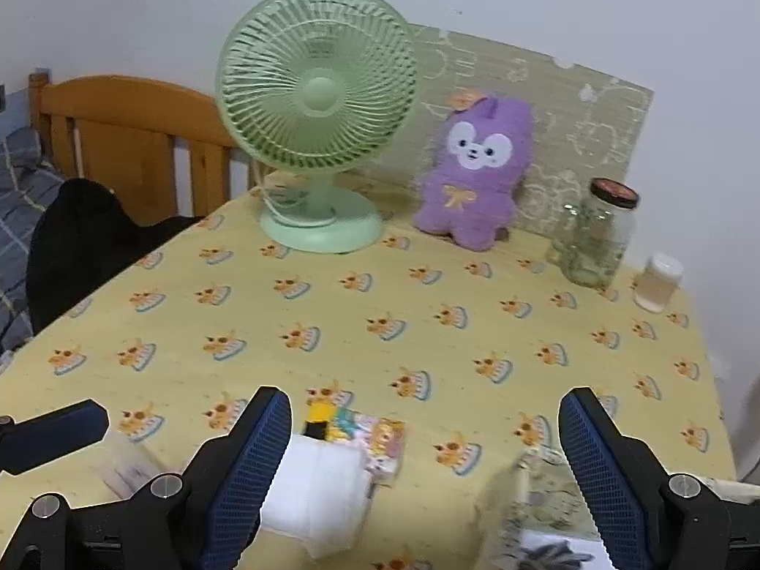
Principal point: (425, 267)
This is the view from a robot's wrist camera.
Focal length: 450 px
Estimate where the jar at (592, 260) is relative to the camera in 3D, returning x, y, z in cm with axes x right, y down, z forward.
(22.9, -2.4, 58.6)
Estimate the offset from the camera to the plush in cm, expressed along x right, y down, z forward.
(8.5, -18.6, 59.1)
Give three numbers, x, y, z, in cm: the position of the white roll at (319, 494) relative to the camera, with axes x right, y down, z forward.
(-6.7, 13.8, 25.9)
